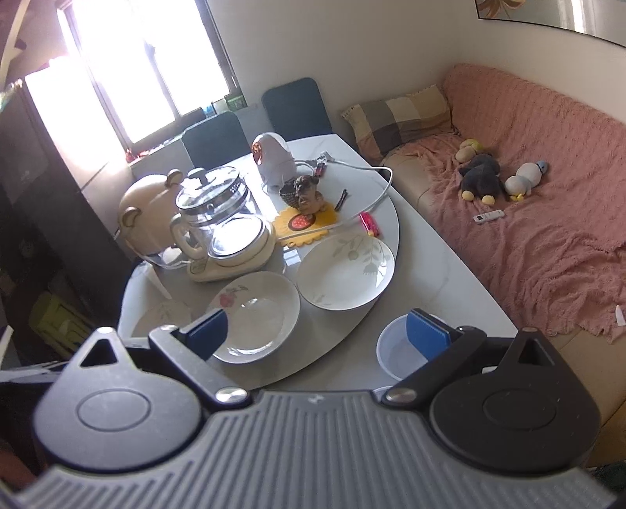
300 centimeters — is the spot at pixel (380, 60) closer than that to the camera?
yes
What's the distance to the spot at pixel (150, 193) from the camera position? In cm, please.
65.5 centimeters
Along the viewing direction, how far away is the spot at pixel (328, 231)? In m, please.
0.671 meters
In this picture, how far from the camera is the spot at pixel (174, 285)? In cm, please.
68.4 centimeters
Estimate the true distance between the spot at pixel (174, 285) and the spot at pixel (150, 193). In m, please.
0.247 meters
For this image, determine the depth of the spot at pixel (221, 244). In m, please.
0.636 meters
